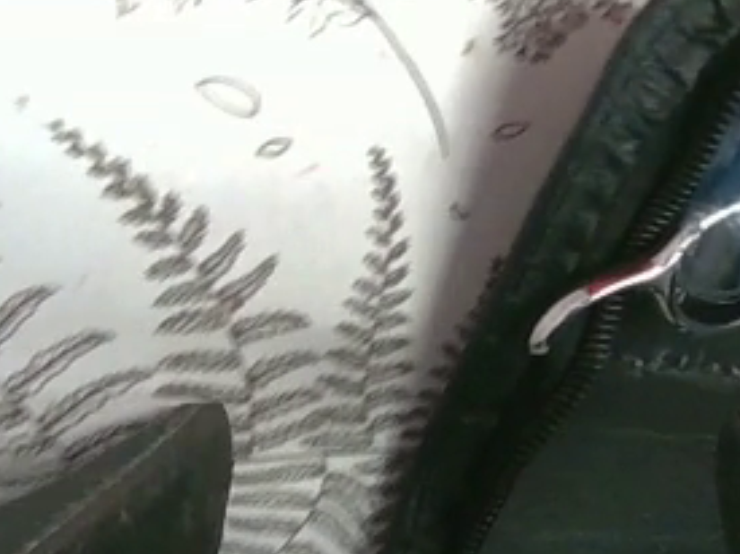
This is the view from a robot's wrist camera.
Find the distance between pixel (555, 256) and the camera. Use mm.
About 157 millimetres from the camera.
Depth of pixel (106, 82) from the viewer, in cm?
About 13.5 centimetres from the camera.
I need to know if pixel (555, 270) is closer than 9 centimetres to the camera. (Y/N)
N.
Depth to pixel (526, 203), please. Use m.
It's 0.165 metres away.
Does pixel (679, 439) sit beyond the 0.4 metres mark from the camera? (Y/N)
N.
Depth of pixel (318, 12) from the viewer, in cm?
Looks like 14.3 centimetres.
